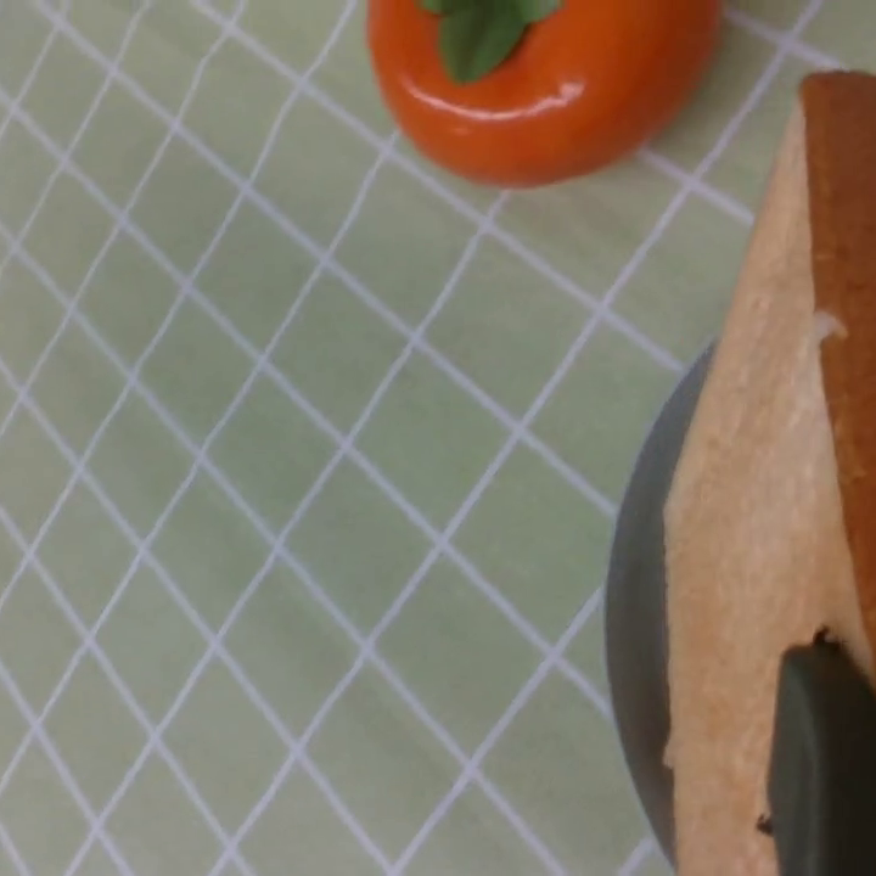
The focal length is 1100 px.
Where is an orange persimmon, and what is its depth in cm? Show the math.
Pixel: (595, 80)
Edges: (382, 93), (692, 93)
Size in pixels = 692 - 382 = 310 px
Physical size ≈ 8.1 cm
Distance from the camera = focal length × physical size / size in pixels = 1100 × 8.1 / 310 = 28.7 cm
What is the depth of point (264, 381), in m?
0.38
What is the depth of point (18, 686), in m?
0.42
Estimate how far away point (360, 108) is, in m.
0.37
